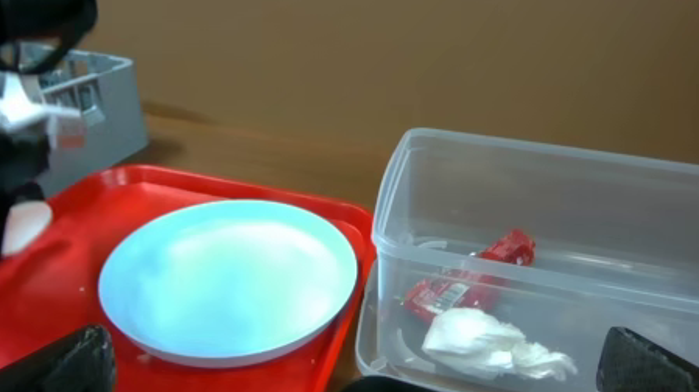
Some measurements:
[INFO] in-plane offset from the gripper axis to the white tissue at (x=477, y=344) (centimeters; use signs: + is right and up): (7, -15)
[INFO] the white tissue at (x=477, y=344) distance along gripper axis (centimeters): 15
